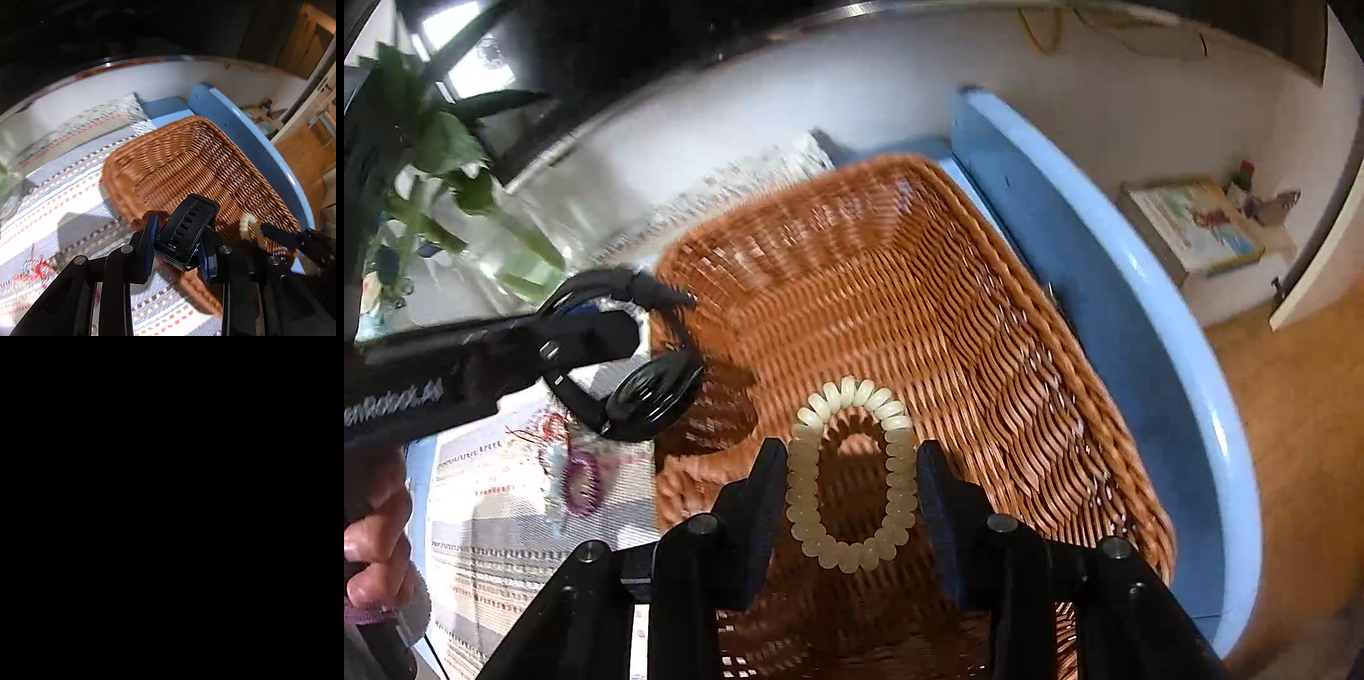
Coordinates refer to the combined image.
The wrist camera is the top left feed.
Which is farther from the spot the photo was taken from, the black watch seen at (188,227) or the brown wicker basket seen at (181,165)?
brown wicker basket
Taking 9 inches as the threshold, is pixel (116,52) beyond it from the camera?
no
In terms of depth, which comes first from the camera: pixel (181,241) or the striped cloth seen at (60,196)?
pixel (181,241)
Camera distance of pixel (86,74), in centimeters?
12.9
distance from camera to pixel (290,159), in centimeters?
144.1
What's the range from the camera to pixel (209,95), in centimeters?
31.3
